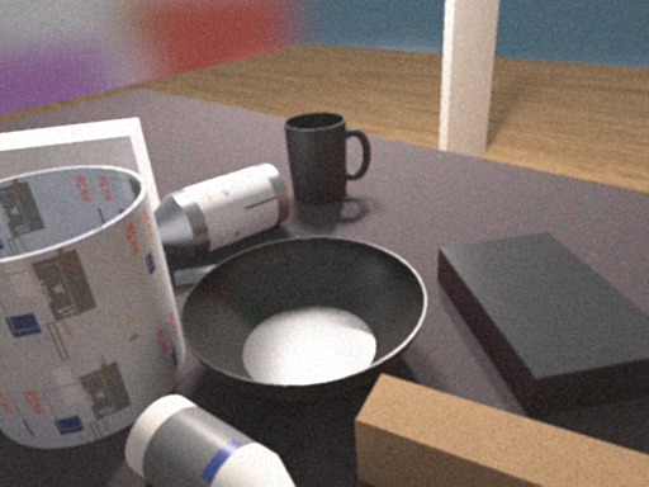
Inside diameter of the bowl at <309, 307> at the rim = 16.9 cm
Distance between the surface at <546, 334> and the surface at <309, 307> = 18.2 cm
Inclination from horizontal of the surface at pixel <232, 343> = 40 degrees
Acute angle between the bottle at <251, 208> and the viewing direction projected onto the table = 54 degrees
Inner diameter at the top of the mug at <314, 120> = 6.9 cm
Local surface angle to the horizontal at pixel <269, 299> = 41 degrees
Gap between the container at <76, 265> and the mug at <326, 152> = 24.0 cm
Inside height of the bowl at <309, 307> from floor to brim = 4.7 cm
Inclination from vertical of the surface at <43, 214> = 1 degree
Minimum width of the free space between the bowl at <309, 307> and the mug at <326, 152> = 16.9 cm
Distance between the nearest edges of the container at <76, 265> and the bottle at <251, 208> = 5.8 cm
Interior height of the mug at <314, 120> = 8.6 cm
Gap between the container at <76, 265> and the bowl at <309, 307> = 0.7 cm
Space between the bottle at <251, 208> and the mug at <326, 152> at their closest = 4.5 cm
